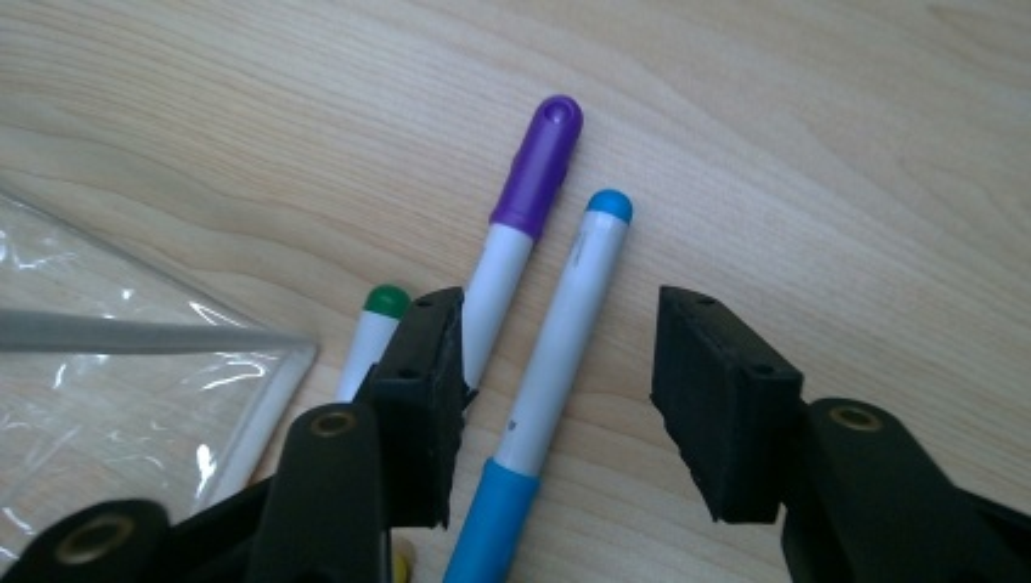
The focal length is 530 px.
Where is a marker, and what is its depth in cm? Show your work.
Position in the image: (487, 540)
Endpoints: (521, 382), (565, 398)
Span in the image = sqrt((565 - 521)^2 + (398 - 382)^2) = 47 px
True span: about 1.4 cm
Depth = focal length * true span / span in the image = 530 * 1.4 / 47 = 15.8 cm
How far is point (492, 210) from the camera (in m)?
0.166
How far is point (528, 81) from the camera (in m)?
0.183
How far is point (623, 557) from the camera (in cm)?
16.0
